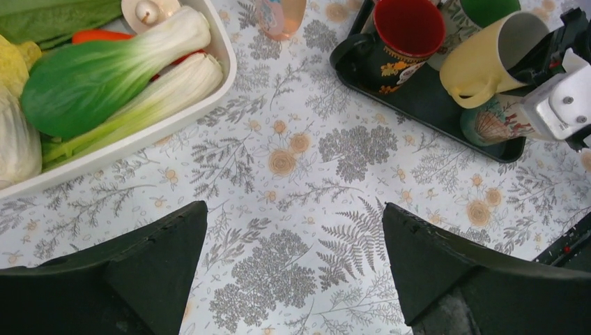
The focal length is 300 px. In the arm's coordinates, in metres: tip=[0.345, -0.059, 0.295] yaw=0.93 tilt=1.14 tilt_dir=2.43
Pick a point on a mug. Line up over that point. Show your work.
Mug: pixel (474, 77)
Going straight down, the gripper lands at: (264, 236)
Gap right in the image ≈ 0.235 m
Gap up in the image ≈ 0.178 m
Image right, in the arm's axes = (cos(yaw), sin(yaw)) = (cos(0.93), sin(0.93)) = (0.598, 0.802)
Image up, in the arm's axes = (-sin(yaw), cos(yaw)) = (-0.802, 0.598)
Move = gap right * image right + gap up * image up = 0.235 * (0.598, 0.802) + 0.178 * (-0.802, 0.598) = (-0.002, 0.295) m
Goal = tip + move = (0.345, -0.059) + (-0.002, 0.295) = (0.343, 0.236) m
Distance to move = sqrt((-0.002)^2 + 0.295^2) = 0.295 m
Lined up to begin with (within 0.02 m)? 0.295 >= 0.02, so no
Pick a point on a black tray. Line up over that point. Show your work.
Black tray: pixel (421, 100)
Going straight down, the gripper lands at: (264, 236)
Gap right in the image ≈ 0.260 m
Gap up in the image ≈ 0.227 m
Image right, in the arm's axes = (cos(yaw), sin(yaw)) = (cos(0.93), sin(0.93)) = (0.598, 0.802)
Image up, in the arm's axes = (-sin(yaw), cos(yaw)) = (-0.802, 0.598)
Move = gap right * image right + gap up * image up = 0.260 * (0.598, 0.802) + 0.227 * (-0.802, 0.598) = (-0.027, 0.344) m
Goal = tip + move = (0.345, -0.059) + (-0.027, 0.344) = (0.318, 0.285) m
Distance to move = sqrt((-0.027)^2 + 0.344^2) = 0.345 m
Lined up to begin with (within 0.02 m)? 0.345 >= 0.02, so no
